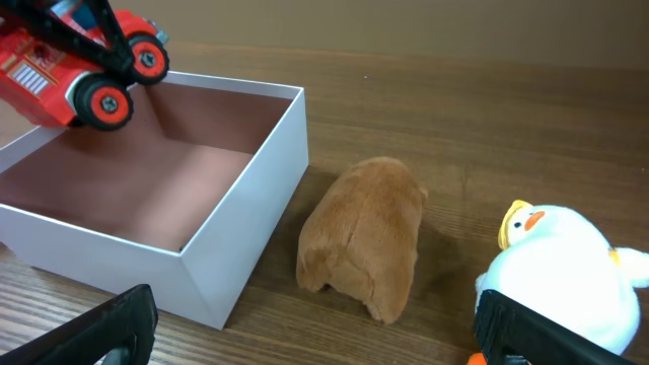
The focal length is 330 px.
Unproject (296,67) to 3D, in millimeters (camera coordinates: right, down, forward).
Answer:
(-41, -189, 546)

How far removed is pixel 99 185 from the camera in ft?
1.055

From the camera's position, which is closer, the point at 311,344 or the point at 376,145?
the point at 311,344

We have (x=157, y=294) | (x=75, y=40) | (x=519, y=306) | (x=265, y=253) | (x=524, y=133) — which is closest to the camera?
(x=519, y=306)

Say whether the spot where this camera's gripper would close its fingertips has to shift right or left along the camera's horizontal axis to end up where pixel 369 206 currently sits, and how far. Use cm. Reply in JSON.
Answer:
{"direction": "right", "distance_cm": 2.9}

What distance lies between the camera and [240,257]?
23.9 centimetres

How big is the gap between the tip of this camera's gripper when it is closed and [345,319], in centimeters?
15.5

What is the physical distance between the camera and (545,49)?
0.518 metres

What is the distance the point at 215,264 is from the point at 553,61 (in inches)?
23.58

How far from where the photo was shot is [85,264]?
0.226m

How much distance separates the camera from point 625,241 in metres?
0.277

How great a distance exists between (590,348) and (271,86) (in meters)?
0.289

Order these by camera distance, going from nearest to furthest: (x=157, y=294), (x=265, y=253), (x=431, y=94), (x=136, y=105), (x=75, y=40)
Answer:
(x=75, y=40) < (x=157, y=294) < (x=265, y=253) < (x=136, y=105) < (x=431, y=94)

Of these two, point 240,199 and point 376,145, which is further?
point 376,145

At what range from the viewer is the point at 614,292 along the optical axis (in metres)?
0.165

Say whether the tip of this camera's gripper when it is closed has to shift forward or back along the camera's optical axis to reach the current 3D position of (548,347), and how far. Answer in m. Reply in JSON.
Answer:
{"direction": "back", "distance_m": 0.029}

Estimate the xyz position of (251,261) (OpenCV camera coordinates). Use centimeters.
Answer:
(-5.5, 6.3, 26.0)

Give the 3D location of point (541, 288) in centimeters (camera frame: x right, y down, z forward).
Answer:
(11.5, 5.6, 17.1)

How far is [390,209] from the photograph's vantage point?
0.656 feet

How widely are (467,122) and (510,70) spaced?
182mm

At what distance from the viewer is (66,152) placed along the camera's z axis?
28.7 centimetres

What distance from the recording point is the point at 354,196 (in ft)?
0.664

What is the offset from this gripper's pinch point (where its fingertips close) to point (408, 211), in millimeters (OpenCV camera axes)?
(54, -16, 111)

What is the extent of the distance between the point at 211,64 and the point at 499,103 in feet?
1.507

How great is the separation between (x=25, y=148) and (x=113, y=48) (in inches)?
5.19

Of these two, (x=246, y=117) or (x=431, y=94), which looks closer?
(x=246, y=117)

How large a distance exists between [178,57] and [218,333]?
52.9cm
